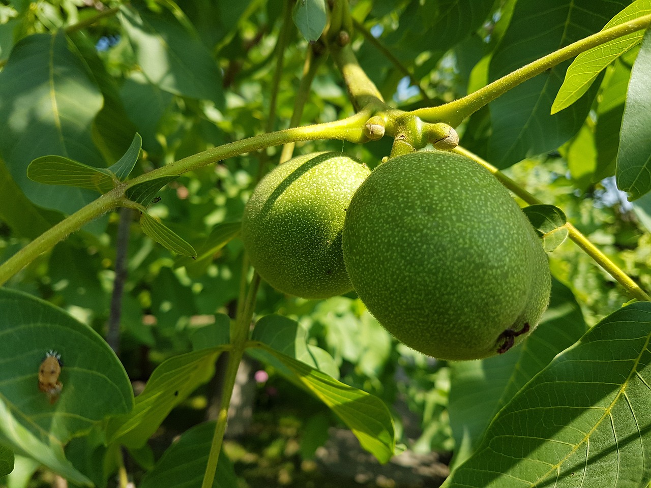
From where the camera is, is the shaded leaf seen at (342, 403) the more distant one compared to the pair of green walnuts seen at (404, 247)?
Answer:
yes
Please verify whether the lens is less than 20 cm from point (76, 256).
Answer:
no
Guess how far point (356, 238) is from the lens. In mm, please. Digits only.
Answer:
193
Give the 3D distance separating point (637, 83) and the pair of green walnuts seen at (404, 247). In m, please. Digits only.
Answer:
0.07
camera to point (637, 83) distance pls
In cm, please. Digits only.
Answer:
19
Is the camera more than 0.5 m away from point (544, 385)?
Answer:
no
